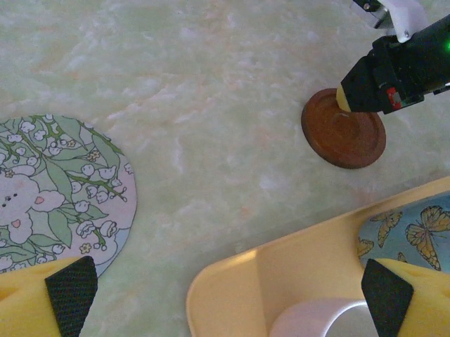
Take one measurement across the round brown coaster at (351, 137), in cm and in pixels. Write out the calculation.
Real span: about 11.0 cm
Opposite edges: (304, 107), (381, 155)
Span in the image = sqrt((381 - 304)^2 + (155 - 107)^2) = 91 px
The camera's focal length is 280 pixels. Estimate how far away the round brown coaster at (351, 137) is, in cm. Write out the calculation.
Distance from the camera = focal length * real span / span in the image = 280 * 11.0 / 91 = 33.8 cm
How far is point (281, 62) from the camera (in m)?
0.371
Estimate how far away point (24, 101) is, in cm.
27.8
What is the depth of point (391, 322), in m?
0.078
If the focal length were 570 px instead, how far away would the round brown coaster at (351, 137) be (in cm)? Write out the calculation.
Distance from the camera = focal length * real span / span in the image = 570 * 11.0 / 91 = 68.9 cm
